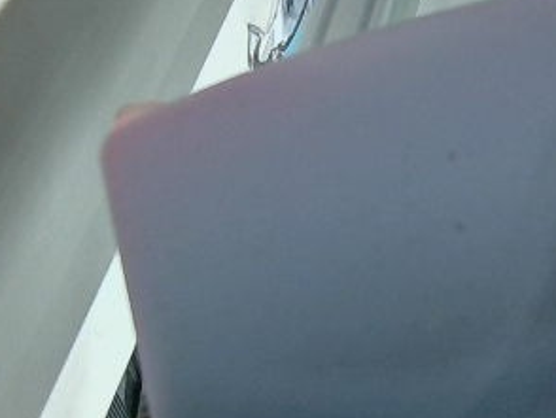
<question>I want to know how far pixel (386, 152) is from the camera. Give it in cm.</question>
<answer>~11.0 centimeters</answer>
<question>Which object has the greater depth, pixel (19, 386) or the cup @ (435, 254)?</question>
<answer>pixel (19, 386)</answer>
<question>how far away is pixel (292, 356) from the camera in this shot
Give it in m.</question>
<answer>~0.112 meters</answer>
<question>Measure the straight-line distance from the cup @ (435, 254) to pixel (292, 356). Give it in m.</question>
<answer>~0.022 meters</answer>
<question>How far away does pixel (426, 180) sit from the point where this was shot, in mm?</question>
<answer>~109 millimeters</answer>
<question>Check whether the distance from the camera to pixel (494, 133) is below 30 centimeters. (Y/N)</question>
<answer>Y</answer>
